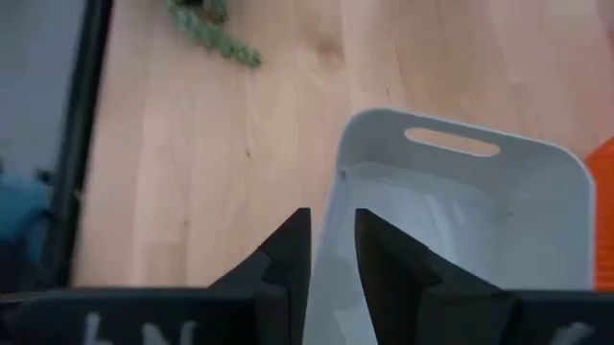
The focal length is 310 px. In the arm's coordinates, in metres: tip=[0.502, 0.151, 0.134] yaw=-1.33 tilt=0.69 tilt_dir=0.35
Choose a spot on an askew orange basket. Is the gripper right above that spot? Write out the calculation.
Askew orange basket: at (600, 161)
Where the gripper would land: (336, 255)
Gap right in the picture ~ 0.216 m
Gap up in the picture ~ 0.073 m
Picture right, in the arm's axes = (cos(yaw), sin(yaw)) = (cos(-1.33), sin(-1.33)) = (0.238, -0.971)
Picture up, in the arm's axes = (-sin(yaw), cos(yaw)) = (0.971, 0.238)
Move = gap right * picture right + gap up * picture up = 0.216 * (0.238, -0.971) + 0.073 * (0.971, 0.238) = (0.122, -0.192) m
New position = tip + move = (0.502, 0.151) + (0.122, -0.192) = (0.624, -0.041) m
Length of the move = sqrt(0.122**2 + (-0.192)**2) = 0.227 m
Lined up (within 0.02 m)? 0.227 >= 0.02, so no
